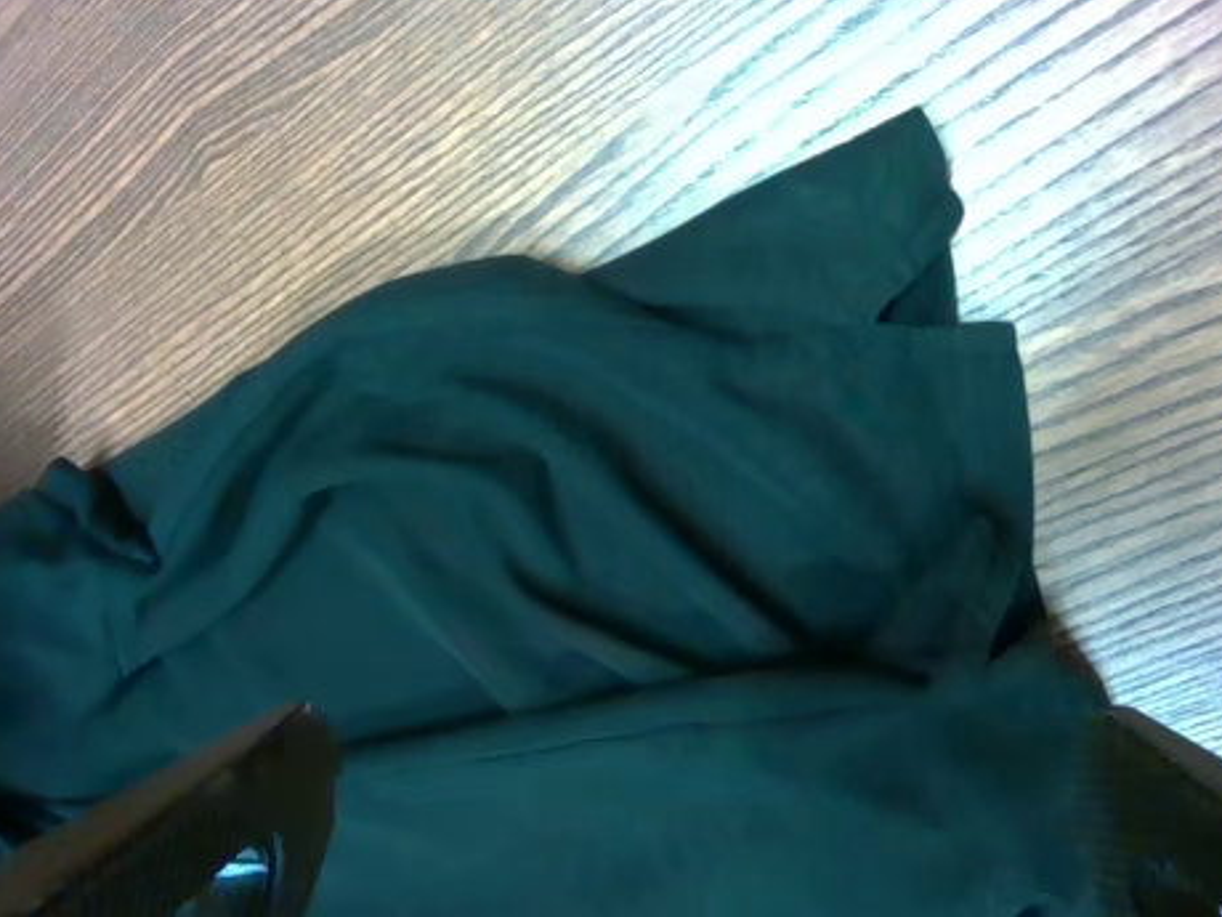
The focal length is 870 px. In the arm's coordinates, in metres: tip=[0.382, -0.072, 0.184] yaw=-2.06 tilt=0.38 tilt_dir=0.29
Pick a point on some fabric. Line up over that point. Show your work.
Fabric: pixel (593, 519)
Going straight down, the gripper lands at: (864, 453)
Gap right in the image ≈ -0.092 m
Gap up in the image ≈ -0.029 m
Image right, in the arm's axes = (cos(yaw), sin(yaw)) = (cos(-2.06), sin(-2.06)) = (-0.470, -0.883)
Image up, in the arm's axes = (-sin(yaw), cos(yaw)) = (0.883, -0.470)
Move = gap right · image right + gap up · image up = -0.092 · (-0.470, -0.883) + (-0.029) · (0.883, -0.470) = (0.018, 0.095) m
New position = tip + move = (0.382, -0.072) + (0.018, 0.095) = (0.400, 0.023) m
Distance to move = √(0.018² + 0.095²) = 0.097 m
Lined up to begin with (within 0.02 m)? 0.097 ≥ 0.02, so no
